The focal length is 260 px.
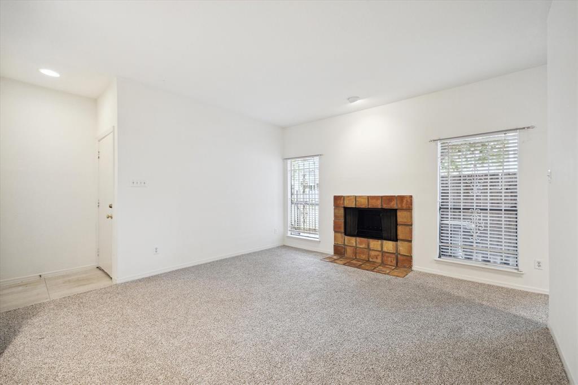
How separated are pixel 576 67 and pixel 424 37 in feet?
4.37

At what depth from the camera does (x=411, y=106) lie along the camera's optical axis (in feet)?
13.3

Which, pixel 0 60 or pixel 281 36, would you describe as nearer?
pixel 281 36

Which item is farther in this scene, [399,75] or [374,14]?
[399,75]

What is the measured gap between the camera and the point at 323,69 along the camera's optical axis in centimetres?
319

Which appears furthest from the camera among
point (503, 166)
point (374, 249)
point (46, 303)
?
point (374, 249)

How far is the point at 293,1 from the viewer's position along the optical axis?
206cm

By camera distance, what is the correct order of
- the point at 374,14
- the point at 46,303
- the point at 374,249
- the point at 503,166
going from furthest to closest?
the point at 374,249 > the point at 503,166 > the point at 46,303 > the point at 374,14

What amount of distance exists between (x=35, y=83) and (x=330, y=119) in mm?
4595

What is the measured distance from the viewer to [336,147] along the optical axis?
16.4 ft

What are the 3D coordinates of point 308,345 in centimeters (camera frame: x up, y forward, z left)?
(-118, 201, -15)

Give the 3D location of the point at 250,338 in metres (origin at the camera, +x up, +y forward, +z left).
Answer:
(-1.18, 2.11, 0.31)

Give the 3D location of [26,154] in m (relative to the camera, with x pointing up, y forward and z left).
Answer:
(0.53, 3.62, 3.66)

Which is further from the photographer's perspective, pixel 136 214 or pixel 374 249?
pixel 374 249

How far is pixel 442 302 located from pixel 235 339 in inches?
86.2

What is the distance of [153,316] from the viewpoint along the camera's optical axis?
250cm

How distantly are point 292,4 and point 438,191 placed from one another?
123 inches

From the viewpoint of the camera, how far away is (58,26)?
237 centimetres

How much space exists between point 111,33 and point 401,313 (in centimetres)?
386

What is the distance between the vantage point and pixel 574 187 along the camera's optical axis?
61.0 inches

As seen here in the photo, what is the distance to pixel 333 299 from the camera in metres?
2.89

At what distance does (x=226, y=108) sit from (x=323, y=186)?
92.4 inches

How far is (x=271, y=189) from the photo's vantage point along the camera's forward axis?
5602 millimetres
